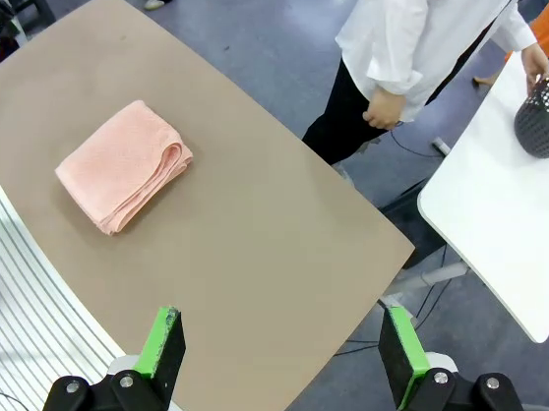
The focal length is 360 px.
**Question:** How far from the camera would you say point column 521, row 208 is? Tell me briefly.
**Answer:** About 89.8 cm.

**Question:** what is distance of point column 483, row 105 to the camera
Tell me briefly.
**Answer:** Its depth is about 100.8 cm.

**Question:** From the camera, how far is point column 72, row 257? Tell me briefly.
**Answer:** 65.0 cm or so.

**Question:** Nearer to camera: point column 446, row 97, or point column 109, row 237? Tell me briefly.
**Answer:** Point column 109, row 237 is closer to the camera.

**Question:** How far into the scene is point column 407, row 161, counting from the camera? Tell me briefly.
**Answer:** 197.4 cm.

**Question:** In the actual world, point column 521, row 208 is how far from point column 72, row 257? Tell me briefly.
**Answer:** I'd say 120.5 cm.

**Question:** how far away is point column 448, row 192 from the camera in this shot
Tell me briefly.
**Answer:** Roughly 86.1 cm.

